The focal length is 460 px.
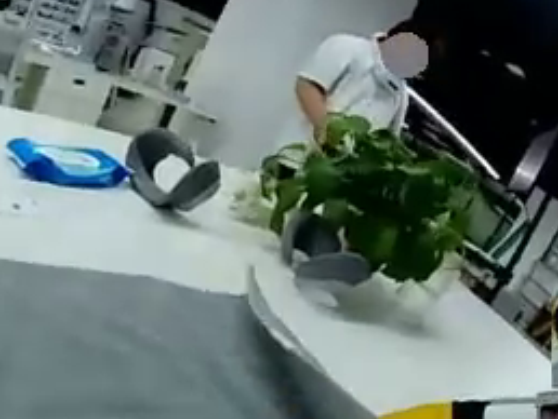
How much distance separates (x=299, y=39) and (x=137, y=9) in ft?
11.041

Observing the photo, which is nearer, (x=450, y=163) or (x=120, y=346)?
(x=120, y=346)

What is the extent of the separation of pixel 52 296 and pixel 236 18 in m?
4.013

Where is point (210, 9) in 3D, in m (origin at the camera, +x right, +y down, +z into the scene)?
(-0.820, -2.780, 5.822)

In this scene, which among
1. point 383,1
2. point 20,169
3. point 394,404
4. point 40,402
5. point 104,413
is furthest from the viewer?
point 383,1

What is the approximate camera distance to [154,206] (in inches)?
27.02

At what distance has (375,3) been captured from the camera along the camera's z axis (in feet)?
12.029

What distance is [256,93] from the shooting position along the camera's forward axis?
11.028 ft

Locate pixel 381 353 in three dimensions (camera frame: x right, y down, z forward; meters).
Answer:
(0.140, 0.186, 0.583)

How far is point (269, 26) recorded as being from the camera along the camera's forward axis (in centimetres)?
351.4

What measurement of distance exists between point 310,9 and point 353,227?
3118mm

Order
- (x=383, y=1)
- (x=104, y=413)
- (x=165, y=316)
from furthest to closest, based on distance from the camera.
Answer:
1. (x=383, y=1)
2. (x=165, y=316)
3. (x=104, y=413)

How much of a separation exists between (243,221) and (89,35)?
310.5 cm

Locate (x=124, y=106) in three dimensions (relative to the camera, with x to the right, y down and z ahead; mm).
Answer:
(-1279, -932, 3745)

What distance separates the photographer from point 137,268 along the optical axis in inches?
18.09

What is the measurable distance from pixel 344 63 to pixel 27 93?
189.7cm

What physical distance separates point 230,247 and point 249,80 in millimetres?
2976

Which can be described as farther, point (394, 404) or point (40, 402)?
point (394, 404)

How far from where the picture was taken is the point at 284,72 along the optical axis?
10.894ft

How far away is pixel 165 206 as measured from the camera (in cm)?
68.3

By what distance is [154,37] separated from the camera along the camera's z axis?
5816 millimetres

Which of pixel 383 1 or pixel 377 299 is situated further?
pixel 383 1

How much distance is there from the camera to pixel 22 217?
0.446 m
